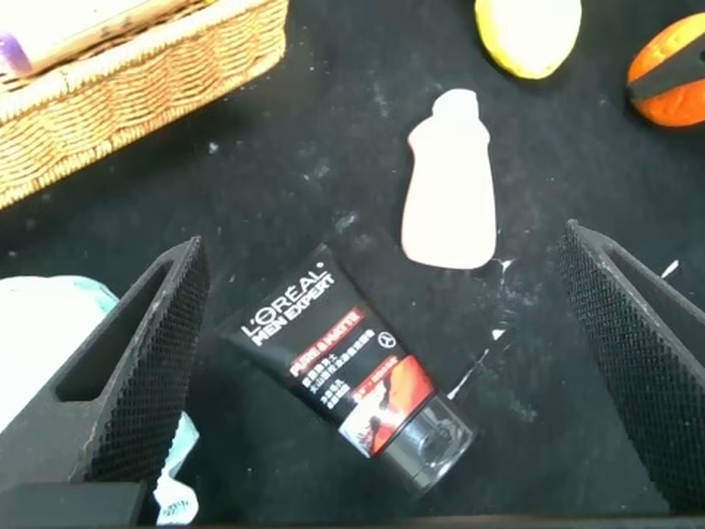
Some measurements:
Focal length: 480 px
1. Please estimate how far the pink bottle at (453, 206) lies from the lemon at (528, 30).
0.142 m
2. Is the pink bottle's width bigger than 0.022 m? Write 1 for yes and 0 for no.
1
